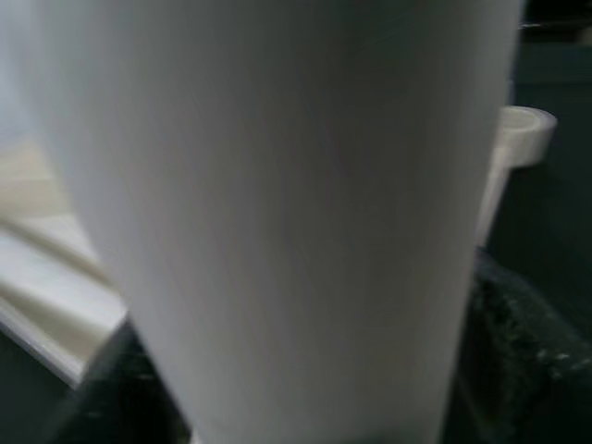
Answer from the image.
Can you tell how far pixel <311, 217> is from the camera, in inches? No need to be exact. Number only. 2
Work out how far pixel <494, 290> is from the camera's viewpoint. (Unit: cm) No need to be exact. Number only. 7
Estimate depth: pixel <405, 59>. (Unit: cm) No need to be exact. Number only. 4
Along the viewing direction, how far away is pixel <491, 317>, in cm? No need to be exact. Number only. 7
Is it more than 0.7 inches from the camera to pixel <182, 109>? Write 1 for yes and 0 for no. 1
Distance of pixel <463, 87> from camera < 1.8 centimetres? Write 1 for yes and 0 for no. 0
